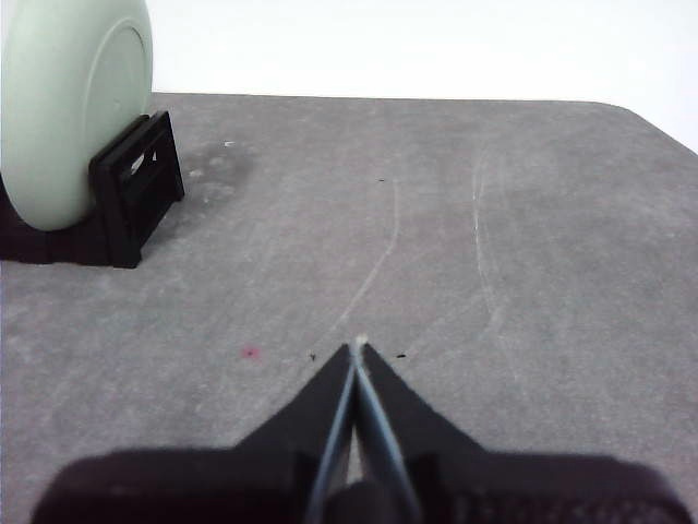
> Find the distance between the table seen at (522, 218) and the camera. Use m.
The image puts the table seen at (522, 218) at a depth of 0.427 meters.
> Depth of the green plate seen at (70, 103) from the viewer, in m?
The green plate seen at (70, 103) has a depth from the camera of 0.284 meters.
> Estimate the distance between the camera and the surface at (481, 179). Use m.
The surface at (481, 179) has a depth from the camera of 0.491 meters.
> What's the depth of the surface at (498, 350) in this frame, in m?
From the viewpoint of this photo, the surface at (498, 350) is 0.294 meters away.
